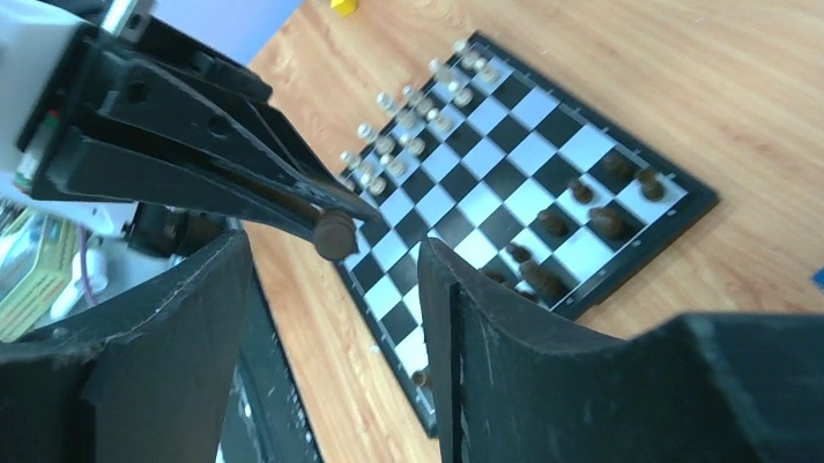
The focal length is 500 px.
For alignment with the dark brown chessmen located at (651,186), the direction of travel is right.
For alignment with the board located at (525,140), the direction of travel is right.
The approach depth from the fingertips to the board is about 231mm.
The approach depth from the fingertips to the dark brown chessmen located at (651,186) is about 147mm.
